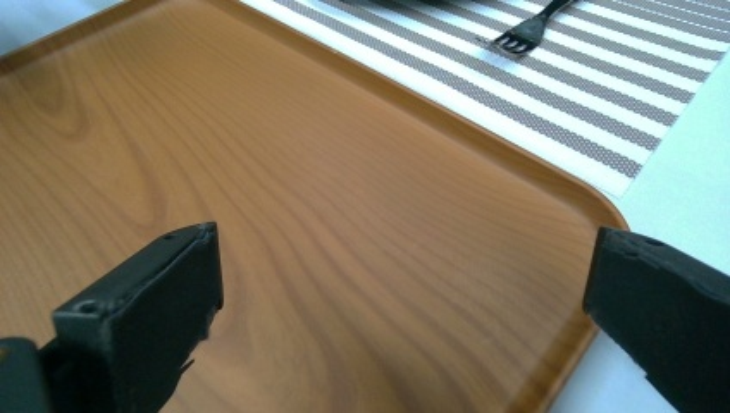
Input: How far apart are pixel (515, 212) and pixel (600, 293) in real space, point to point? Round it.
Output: 8 cm.
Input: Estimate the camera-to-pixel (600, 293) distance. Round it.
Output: 9 cm.
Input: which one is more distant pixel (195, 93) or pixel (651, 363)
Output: Pixel (195, 93).
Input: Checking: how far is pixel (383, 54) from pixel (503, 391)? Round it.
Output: 21 cm.
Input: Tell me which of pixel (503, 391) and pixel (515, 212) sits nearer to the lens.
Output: Pixel (503, 391).
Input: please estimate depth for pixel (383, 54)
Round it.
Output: 25 cm.
